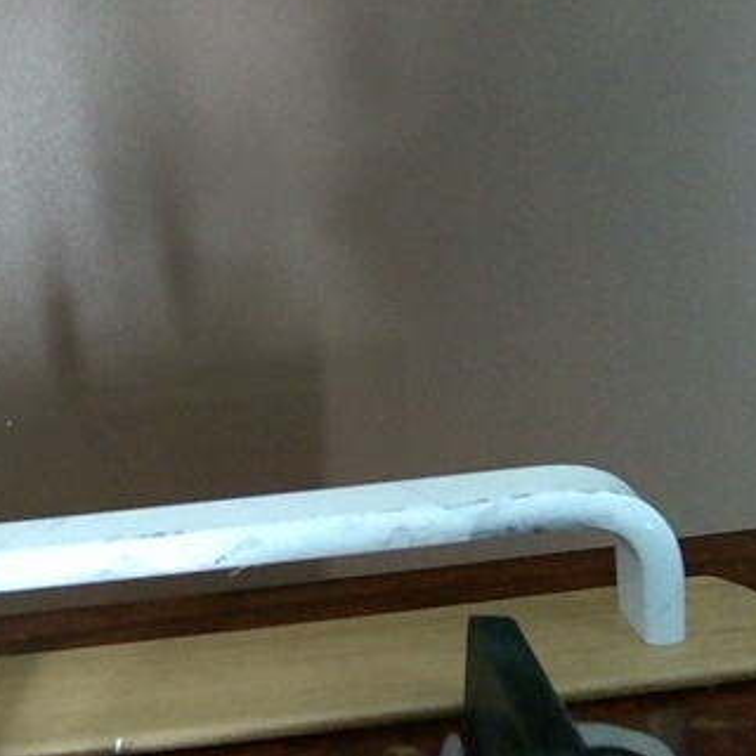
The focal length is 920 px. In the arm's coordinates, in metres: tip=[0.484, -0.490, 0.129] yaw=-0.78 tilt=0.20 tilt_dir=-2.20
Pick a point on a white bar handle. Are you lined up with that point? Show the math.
White bar handle: pixel (551, 497)
Where the gripper would land: (200, 639)
Error right in the picture ≈ 0.060 m
Error up in the picture ≈ 0.029 m
Picture right, in the arm's axes = (cos(yaw), sin(yaw)) = (cos(-0.78), sin(-0.78)) = (0.711, -0.703)
Picture up, in the arm's axes = (-sin(yaw), cos(yaw)) = (0.703, 0.711)
Move = error right · picture right + error up · picture up = 0.060 · (0.711, -0.703) + 0.029 · (0.703, 0.711) = (0.063, -0.022) m
Goal = tip + move = (0.484, -0.490) + (0.063, -0.022) = (0.547, -0.512) m
Distance to move = √(0.063² + (-0.022)²) = 0.067 m
Lined up (within 0.02 m)? 0.067 ≥ 0.02, so no
